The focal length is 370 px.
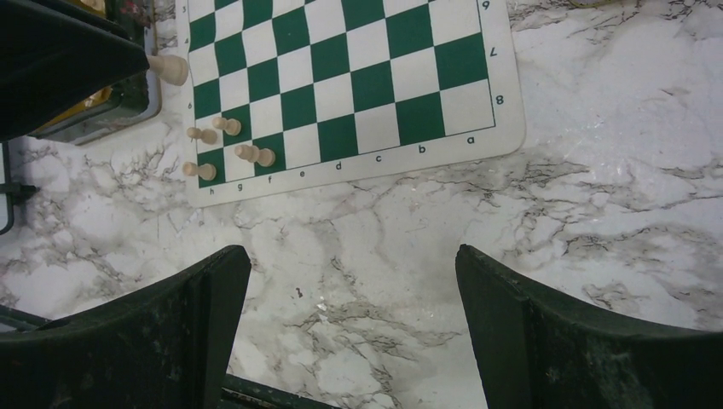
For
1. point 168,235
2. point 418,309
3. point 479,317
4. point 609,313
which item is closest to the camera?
point 609,313

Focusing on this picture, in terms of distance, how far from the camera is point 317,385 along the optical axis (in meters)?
0.33

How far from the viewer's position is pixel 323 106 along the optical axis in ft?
1.08

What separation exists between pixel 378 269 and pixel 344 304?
4.5 cm

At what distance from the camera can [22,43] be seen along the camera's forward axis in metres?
0.15

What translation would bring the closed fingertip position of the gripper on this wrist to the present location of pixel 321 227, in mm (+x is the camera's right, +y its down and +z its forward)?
(-32, 0, 179)

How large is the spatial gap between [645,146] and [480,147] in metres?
0.10

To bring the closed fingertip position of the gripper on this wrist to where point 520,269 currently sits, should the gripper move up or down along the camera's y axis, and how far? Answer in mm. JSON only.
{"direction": "down", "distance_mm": 26}

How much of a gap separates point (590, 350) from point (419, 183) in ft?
0.78

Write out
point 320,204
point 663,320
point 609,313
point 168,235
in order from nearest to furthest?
point 609,313, point 663,320, point 320,204, point 168,235

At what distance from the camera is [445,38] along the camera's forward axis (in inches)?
11.36

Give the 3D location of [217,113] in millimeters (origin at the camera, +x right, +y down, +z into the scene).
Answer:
(-151, -96, 381)

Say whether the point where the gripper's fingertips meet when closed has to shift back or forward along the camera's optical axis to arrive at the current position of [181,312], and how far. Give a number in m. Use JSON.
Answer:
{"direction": "back", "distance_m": 0.053}

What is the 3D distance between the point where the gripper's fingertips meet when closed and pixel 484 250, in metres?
0.16

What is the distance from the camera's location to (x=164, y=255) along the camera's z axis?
0.41 m

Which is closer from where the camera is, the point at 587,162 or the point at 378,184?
the point at 587,162

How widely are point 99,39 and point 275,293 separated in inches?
9.40

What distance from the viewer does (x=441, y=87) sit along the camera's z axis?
0.29 metres

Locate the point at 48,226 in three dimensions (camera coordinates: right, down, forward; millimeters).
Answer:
(-432, 27, 501)

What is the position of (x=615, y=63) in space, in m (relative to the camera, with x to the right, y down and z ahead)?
(0.167, -0.095, 0.243)

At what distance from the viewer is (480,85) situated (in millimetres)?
276

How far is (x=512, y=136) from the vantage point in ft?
0.87

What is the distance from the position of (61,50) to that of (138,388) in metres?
0.17

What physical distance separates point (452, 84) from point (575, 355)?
0.25 metres

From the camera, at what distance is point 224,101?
14.88 inches

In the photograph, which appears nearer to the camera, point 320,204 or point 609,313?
point 609,313

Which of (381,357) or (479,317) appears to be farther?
(381,357)
